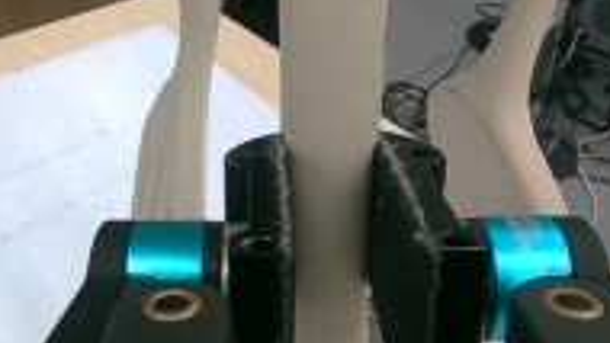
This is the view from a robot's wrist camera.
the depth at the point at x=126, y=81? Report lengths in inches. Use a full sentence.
From where the picture was taken, the point at x=126, y=81 is about 21 in away.

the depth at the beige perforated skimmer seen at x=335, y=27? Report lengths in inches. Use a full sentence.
From where the picture was taken, the beige perforated skimmer seen at x=335, y=27 is about 4 in away.

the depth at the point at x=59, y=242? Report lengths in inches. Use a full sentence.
From where the picture was taken, the point at x=59, y=242 is about 16 in away.

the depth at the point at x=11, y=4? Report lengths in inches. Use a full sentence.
From where the picture was taken, the point at x=11, y=4 is about 71 in away.

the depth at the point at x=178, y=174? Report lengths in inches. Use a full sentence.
From where the picture was taken, the point at x=178, y=174 is about 8 in away.

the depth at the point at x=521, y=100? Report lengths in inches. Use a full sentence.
From where the picture was taken, the point at x=521, y=100 is about 9 in away.

